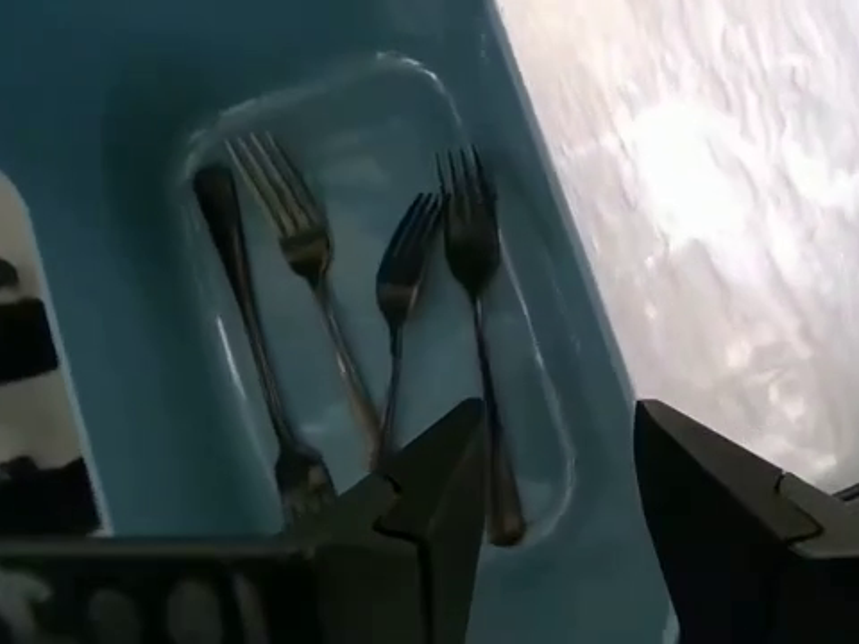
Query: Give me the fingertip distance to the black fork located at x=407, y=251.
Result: 17.3 cm.
